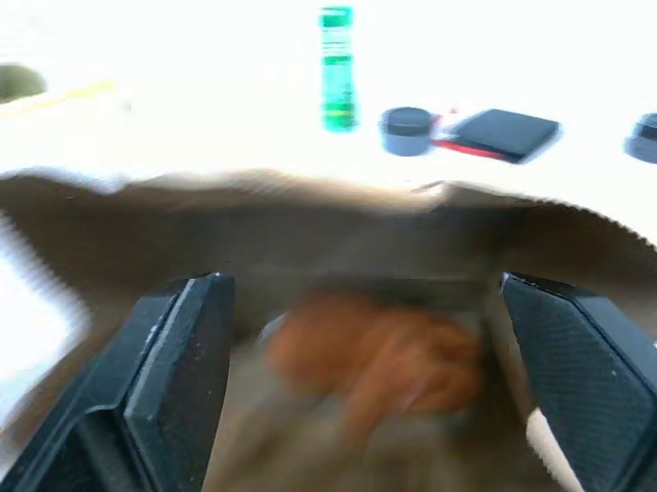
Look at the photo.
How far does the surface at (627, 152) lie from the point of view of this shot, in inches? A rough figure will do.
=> About 16 in.
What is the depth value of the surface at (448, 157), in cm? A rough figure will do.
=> About 44 cm.
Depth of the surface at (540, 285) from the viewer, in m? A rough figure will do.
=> About 0.09 m.
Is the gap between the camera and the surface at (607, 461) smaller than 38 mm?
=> No.
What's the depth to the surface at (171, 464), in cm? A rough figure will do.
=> About 6 cm.
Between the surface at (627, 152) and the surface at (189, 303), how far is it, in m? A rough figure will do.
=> About 0.49 m.
